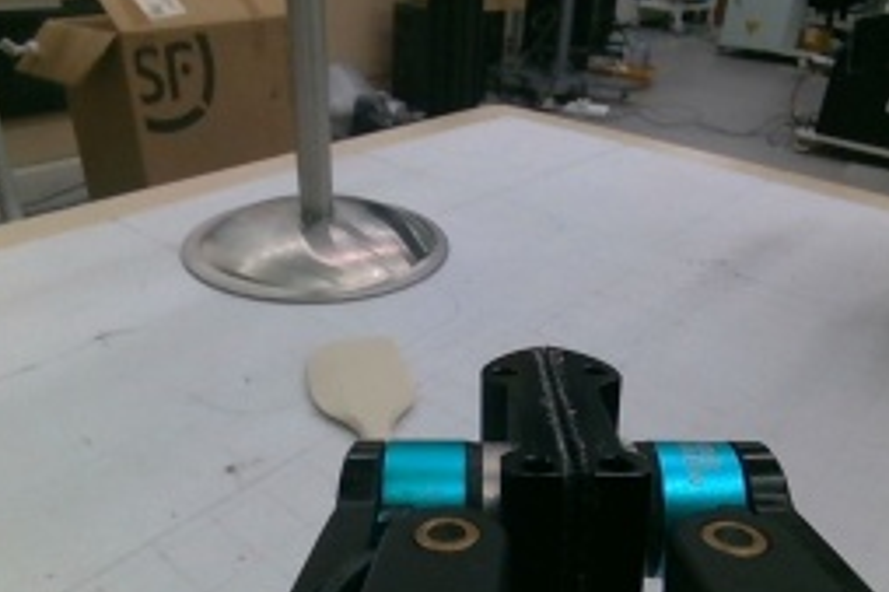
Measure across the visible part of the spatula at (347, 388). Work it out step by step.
Physical size ≈ 4.2 cm
Edges: (309, 388), (411, 388)
Apparent size = 411 - 309 = 102 px
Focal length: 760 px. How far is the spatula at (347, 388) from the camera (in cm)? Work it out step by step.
Depth = focal length · physical size / apparent size = 760 · 4.2 / 102 = 31.3 cm
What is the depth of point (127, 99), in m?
1.704
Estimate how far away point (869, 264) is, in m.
0.468
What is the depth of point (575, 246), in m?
0.463
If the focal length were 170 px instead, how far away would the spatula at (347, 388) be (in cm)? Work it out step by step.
Depth = focal length · physical size / apparent size = 170 · 4.2 / 102 = 7.0 cm
